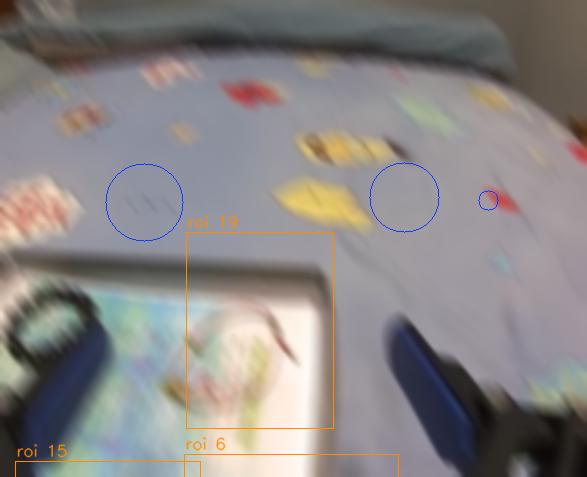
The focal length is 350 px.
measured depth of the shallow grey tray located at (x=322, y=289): 9.1 in
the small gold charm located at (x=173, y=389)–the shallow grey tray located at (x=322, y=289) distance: 4.7 in
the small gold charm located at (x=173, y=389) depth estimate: 7.8 in
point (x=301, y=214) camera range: 13.5 in
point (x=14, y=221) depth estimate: 12.6 in
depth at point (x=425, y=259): 11.8 in
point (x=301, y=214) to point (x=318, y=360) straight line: 6.5 in
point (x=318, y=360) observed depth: 8.5 in
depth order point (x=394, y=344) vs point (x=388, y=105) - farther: Point (x=388, y=105)
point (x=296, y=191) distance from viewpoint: 14.7 in
